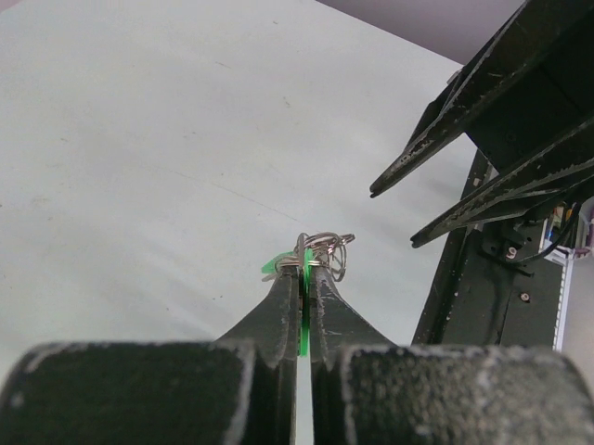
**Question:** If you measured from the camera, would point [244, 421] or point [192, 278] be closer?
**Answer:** point [244, 421]

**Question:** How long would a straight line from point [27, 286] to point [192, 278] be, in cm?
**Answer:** 15.6

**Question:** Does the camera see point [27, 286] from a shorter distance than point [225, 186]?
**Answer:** Yes

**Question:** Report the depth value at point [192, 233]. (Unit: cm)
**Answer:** 44.6

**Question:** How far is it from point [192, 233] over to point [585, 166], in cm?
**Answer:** 37.6

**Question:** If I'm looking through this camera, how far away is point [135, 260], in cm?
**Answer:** 42.2

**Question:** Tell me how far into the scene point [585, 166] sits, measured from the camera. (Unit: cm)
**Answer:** 14.6

